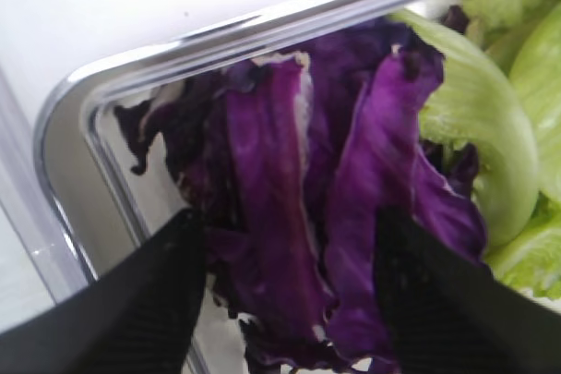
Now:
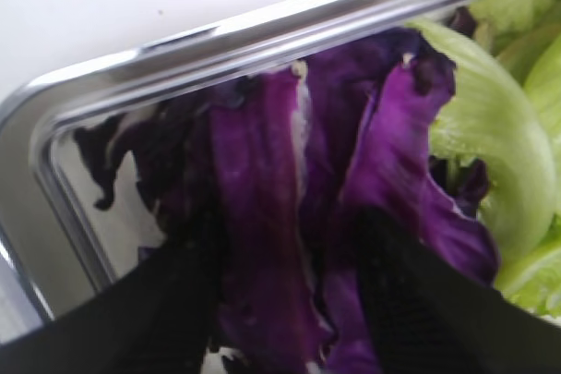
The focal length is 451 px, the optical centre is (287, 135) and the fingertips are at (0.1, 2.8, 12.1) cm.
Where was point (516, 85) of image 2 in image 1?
[501, 74]
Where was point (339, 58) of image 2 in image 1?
[339, 50]
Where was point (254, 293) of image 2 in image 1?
[265, 259]
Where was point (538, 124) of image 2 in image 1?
[521, 109]
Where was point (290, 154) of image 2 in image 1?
[293, 132]
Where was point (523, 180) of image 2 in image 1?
[509, 161]
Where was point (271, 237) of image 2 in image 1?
[278, 207]
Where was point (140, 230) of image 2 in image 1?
[168, 197]
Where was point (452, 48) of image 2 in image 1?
[442, 41]
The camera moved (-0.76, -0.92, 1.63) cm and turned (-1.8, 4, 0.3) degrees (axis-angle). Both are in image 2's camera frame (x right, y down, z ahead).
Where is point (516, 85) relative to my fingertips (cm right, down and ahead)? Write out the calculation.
In image 1: (501, 74)
Lens distortion: small
Corrected for the turn = (501, 74) rotated by (1.8, -4, -0.3) degrees = (464, 61)
Parallax in x = 464 - 516 = -52 px
Pixels from centre = 464 - 287 = 177 px
Depth = (focal length * move right - pixels from centre * move ahead) / parallax = (451 * (-0.76) - 177 * 1.63) / (-52) = (-342.76 - 288.51) / (-52) = -631.27 / (-52) = 12.1 cm
Right of the camera = (x - centre x) * depth / focal length = (516 - 287) * 12.1 / 451 = 6.1 cm
Down from the camera = (y - centre y) * depth / focal length = (85 - 135) * 12.1 / 451 = -1.3 cm
Offset = (right, down, depth) - fingertips = (6.1, -1.3, 12.1) - (0.1, 2.8, 12.1) = (6.0, -4.1, 0.0) cm
Between the fingers? no
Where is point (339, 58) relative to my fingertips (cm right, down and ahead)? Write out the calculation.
In image 1: (339, 50)
Lens distortion: small
Corrected for the turn = (339, 50) rotated by (1.8, -4, -0.3) degrees = (307, 36)
Parallax in x = 307 - 339 = -32 px
Pixels from centre = 307 - 287 = 20 px
Depth = (focal length * move right - pixels from centre * move ahead) / parallax = (451 * (-0.76) - 20 * 1.63) / (-32) = (-342.76 - 32.6) / (-32) = -375.36 / (-32) = 11.7 cm
Right of the camera = (x - centre x) * depth / focal length = (339 - 287) * 11.7 / 451 = 1.3 cm
Down from the camera = (y - centre y) * depth / focal length = (58 - 135) * 11.7 / 451 = -2.0 cm
Offset = (right, down, depth) - fingertips = (1.3, -2.0, 11.7) - (0.1, 2.8, 12.1) = (1.2, -4.8, -0.4) cm
Between the fingers? no
